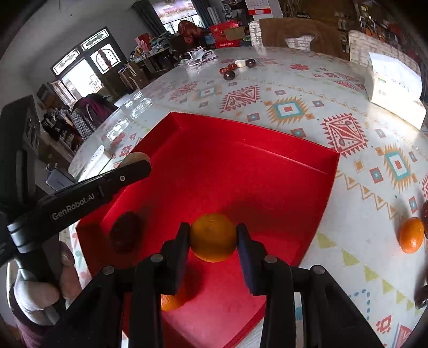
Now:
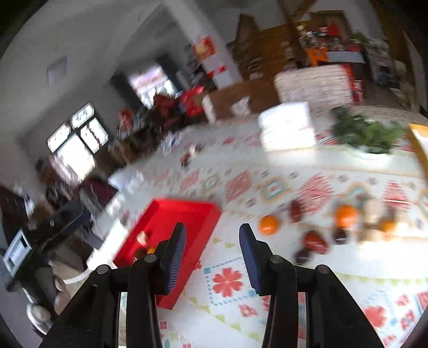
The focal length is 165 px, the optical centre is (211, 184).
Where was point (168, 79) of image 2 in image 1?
[196, 14]
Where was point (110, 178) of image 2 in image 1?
[116, 102]
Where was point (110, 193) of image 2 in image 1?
[108, 114]
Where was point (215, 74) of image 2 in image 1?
[258, 13]
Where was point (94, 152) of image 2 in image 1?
[103, 73]
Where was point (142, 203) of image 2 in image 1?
[145, 124]
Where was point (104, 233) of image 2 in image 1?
[84, 165]
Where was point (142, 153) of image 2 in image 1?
[155, 79]
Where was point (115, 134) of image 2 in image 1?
[129, 58]
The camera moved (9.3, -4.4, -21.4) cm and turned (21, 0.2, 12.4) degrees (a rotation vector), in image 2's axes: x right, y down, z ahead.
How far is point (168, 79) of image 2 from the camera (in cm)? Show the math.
Match in image 1: (196, 14)
Lens distortion: too large to triangulate
Estimated depth ≈ 552.7 cm
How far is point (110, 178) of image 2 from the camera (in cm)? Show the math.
Match in image 1: (116, 102)
Lens distortion: too large to triangulate
Estimated depth ≈ 413.0 cm
